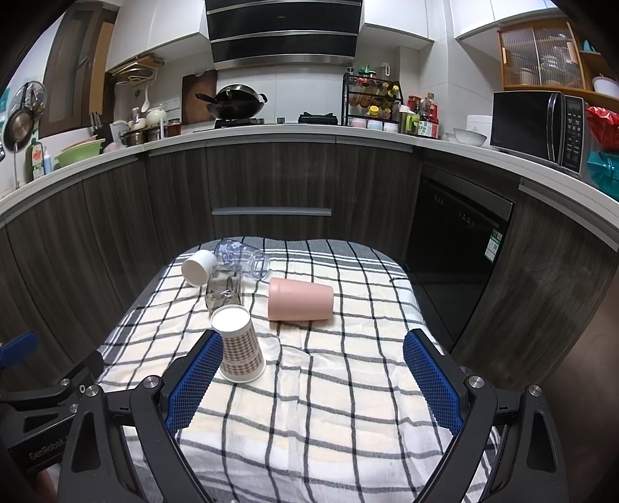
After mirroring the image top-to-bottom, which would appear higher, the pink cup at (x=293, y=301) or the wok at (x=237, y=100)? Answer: The pink cup
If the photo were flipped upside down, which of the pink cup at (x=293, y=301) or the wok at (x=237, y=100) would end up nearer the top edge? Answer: The pink cup
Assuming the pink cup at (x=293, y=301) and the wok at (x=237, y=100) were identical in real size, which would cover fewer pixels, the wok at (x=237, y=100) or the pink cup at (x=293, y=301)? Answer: The wok
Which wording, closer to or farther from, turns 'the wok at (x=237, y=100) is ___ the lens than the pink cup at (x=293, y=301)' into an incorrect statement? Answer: Closer to
